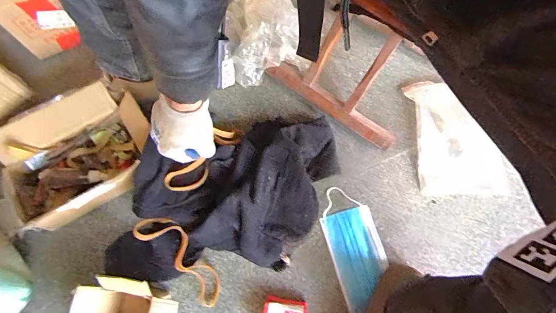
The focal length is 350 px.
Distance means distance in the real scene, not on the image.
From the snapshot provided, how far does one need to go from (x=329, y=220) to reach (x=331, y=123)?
180 mm

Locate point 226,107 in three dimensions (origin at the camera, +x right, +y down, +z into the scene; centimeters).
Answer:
(-10.1, -9.7, 68.5)

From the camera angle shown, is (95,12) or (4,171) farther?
(4,171)

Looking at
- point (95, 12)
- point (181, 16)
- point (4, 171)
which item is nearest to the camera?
point (181, 16)

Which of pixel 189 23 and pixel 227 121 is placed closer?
pixel 189 23

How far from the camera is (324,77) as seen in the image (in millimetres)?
711

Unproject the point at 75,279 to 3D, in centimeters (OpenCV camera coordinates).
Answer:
(-34.4, 20.9, 58.9)

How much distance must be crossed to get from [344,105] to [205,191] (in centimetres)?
30.1

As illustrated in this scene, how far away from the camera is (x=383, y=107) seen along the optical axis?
69.2 centimetres

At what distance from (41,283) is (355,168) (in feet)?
1.897

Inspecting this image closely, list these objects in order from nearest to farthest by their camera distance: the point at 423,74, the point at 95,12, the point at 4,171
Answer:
the point at 95,12, the point at 4,171, the point at 423,74

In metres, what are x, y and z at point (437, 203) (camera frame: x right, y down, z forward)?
(0.289, 0.086, 0.632)

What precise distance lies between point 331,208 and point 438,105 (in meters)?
0.295

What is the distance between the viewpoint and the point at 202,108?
0.458 metres

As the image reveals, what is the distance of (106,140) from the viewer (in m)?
0.630

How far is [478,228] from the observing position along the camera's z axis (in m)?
0.617

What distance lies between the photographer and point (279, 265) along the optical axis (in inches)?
22.91

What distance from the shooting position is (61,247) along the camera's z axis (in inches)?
23.80

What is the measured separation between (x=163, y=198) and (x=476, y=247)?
53.8cm

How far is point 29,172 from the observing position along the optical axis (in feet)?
2.019

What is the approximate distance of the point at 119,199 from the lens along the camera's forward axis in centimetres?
62.3

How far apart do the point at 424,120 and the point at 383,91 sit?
0.100 m

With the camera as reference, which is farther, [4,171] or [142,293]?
[4,171]
